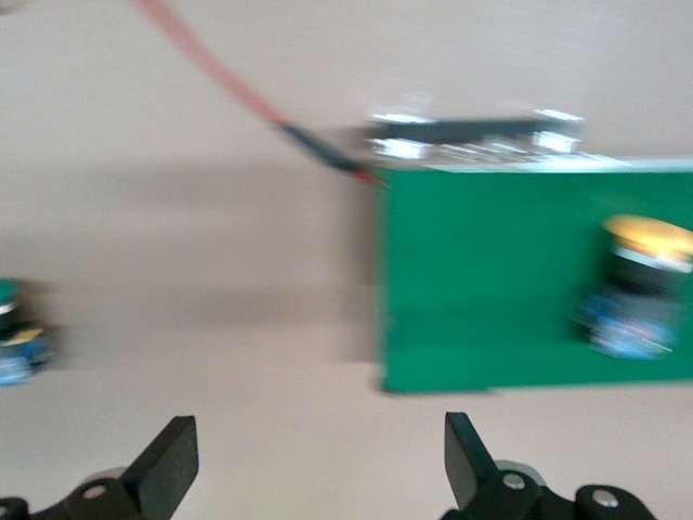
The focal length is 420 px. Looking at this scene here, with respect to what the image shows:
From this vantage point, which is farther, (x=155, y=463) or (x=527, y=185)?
(x=527, y=185)

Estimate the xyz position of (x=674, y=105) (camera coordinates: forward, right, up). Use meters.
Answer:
(0.285, 0.222, 0.109)

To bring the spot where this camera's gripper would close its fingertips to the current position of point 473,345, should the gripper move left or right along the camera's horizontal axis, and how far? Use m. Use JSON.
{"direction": "right", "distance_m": 0.090}

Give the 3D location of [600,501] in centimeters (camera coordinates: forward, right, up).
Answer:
(9.5, 5.7, -5.4)

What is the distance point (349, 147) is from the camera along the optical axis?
11.43 inches

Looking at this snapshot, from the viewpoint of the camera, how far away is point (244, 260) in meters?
0.319

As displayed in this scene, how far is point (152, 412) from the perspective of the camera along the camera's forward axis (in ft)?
1.207

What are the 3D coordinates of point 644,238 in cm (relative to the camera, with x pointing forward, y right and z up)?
(23.9, 17.0, 1.5)

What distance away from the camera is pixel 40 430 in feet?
1.222

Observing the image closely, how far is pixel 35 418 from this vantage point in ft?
1.208

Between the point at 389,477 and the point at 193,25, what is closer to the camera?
the point at 193,25

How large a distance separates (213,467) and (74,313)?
0.617 ft

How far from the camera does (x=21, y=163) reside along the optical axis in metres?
0.288

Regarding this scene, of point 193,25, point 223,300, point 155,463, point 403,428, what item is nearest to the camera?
point 155,463

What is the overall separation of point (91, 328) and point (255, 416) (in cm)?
15.4

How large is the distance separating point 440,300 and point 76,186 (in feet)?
0.867

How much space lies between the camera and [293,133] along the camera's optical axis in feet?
0.938

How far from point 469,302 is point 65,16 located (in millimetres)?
306

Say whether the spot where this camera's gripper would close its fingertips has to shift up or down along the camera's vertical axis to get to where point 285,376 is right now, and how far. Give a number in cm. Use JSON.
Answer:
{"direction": "down", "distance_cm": 3.3}

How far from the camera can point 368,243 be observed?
0.316 metres

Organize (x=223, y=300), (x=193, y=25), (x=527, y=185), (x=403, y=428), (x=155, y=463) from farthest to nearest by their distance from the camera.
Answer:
1. (x=403, y=428)
2. (x=223, y=300)
3. (x=193, y=25)
4. (x=527, y=185)
5. (x=155, y=463)

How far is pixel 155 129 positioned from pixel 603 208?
28.7 centimetres

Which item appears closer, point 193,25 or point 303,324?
point 193,25

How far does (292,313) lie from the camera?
1.103 ft

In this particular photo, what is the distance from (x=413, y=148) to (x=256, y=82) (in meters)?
0.120

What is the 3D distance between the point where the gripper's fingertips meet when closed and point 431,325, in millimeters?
121

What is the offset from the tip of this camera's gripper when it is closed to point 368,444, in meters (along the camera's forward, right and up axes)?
(0.223, 0.028, -0.104)
